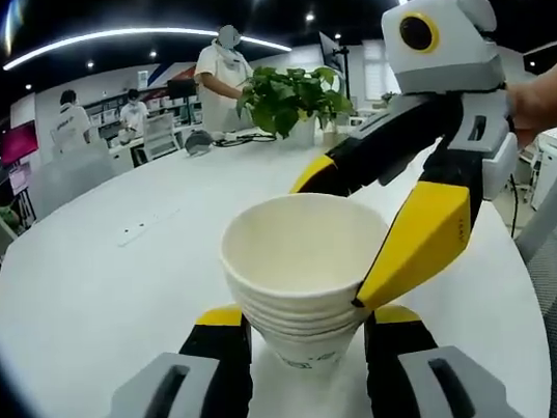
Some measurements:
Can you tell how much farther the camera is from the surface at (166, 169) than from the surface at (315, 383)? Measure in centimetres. around 57.7 cm
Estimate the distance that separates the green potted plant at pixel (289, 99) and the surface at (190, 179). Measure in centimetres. around 36.6 cm
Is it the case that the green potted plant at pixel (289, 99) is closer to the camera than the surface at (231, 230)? no
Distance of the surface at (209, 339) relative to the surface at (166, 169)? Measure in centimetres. around 74.8 cm
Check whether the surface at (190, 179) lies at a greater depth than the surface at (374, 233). yes
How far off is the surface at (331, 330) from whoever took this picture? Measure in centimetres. around 7.1 cm
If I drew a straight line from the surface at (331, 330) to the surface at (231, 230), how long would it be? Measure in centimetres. around 5.9 cm
